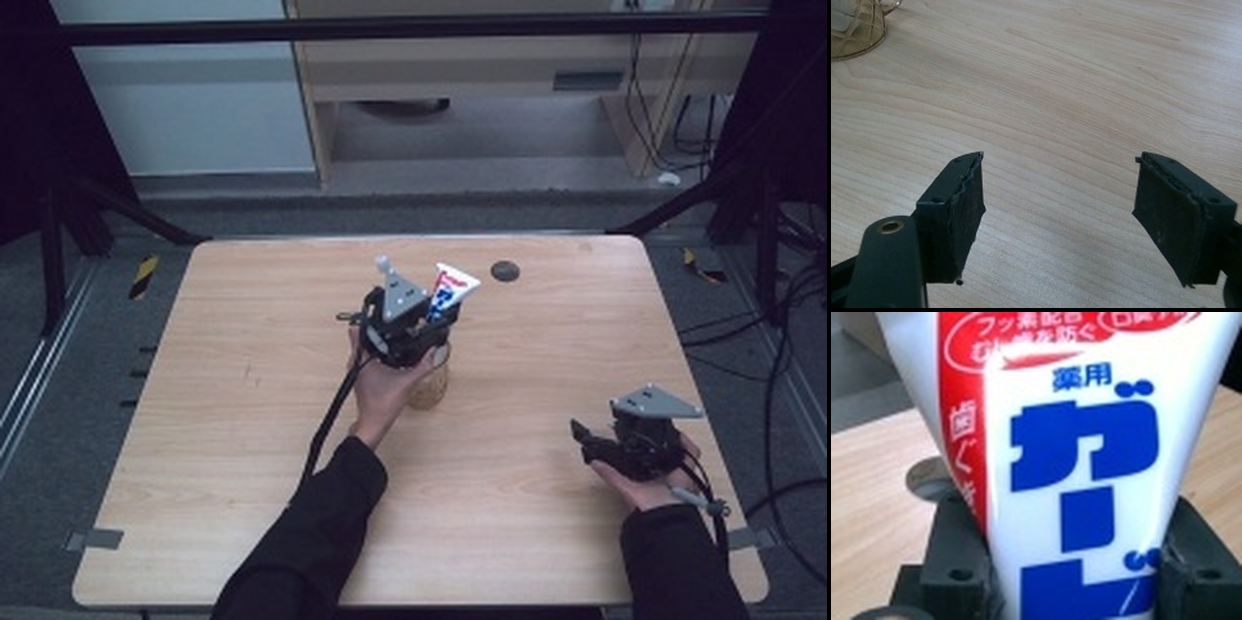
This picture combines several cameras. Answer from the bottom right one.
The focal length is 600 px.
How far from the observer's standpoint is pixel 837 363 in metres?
1.710

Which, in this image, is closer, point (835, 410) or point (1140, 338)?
point (1140, 338)

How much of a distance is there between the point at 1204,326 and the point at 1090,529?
3.2 centimetres

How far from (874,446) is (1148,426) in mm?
324

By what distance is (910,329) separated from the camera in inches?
3.34

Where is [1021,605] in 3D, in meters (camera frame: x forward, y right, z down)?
(0.083, -0.002, 0.019)

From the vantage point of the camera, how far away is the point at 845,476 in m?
0.357

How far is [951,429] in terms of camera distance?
0.277 ft

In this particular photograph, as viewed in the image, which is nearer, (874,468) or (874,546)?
(874,546)

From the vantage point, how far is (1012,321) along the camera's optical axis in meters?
0.081

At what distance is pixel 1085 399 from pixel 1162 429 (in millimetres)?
12

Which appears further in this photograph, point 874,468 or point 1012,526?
point 874,468

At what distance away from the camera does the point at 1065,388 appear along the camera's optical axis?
0.082 metres

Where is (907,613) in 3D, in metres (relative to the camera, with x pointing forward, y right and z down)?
(0.072, -0.016, 0.018)

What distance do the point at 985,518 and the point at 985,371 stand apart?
0.066ft

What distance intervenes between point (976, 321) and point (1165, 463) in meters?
0.032

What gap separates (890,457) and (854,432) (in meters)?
0.040

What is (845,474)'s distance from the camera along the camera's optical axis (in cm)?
35.8

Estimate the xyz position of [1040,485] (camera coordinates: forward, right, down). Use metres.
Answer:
(0.083, 0.000, 0.003)

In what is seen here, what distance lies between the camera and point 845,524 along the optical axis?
32.2 centimetres

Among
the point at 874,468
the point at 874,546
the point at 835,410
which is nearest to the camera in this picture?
the point at 874,546

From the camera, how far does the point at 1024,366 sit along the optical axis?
8.2 centimetres

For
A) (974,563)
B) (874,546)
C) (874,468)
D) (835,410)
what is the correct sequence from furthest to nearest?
(835,410) > (874,468) > (874,546) > (974,563)
